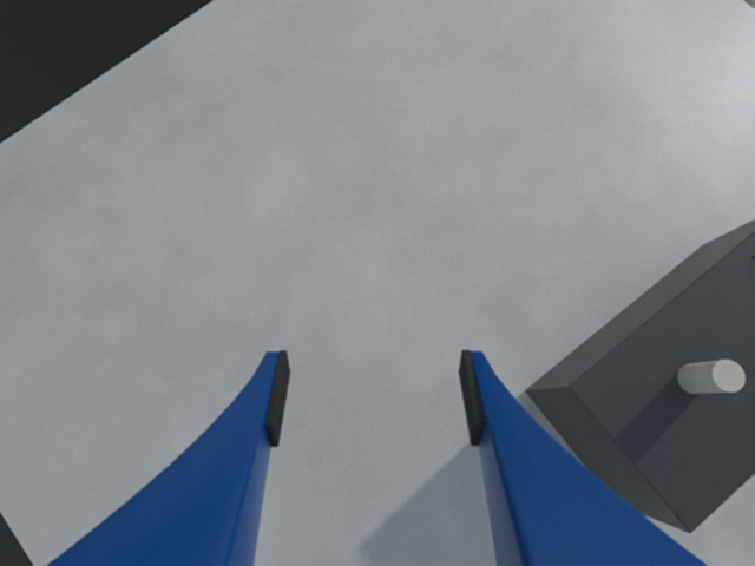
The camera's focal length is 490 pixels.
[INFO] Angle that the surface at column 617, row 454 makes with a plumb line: 1 deg
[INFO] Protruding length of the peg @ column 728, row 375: 18 mm
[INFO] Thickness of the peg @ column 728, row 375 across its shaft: 10 mm
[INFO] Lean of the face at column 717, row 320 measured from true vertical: 90 deg
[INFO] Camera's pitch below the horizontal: 76 deg
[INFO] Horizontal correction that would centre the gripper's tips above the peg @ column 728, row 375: 106 mm
